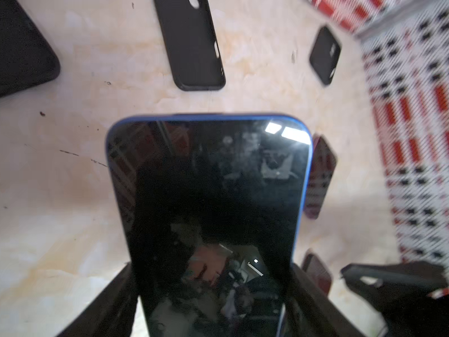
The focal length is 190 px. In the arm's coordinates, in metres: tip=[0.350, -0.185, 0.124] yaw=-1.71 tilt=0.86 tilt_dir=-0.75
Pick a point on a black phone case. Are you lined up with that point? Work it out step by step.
Black phone case: pixel (185, 22)
Going straight down, the gripper lands at: (209, 276)
Offset right in the picture ≈ 0.031 m (as if seen from straight overhead; perspective puts the point's pixel left of the landing spot)
Offset up in the picture ≈ 0.250 m
Picture right, in the arm's axes = (cos(yaw), sin(yaw)) = (cos(-1.71), sin(-1.71)) = (-0.139, -0.990)
Picture up, in the arm's axes = (-sin(yaw), cos(yaw)) = (0.990, -0.139)
Move = offset right * picture right + offset up * picture up = 0.031 * (-0.139, -0.990) + 0.250 * (0.990, -0.139) = (0.243, -0.065) m
New position = tip + move = (0.350, -0.185) + (0.243, -0.065) = (0.593, -0.250) m
Distance to move = sqrt(0.243^2 + (-0.065)^2) = 0.252 m
Lined up (within 0.02 m)? 0.252 >= 0.02, so no
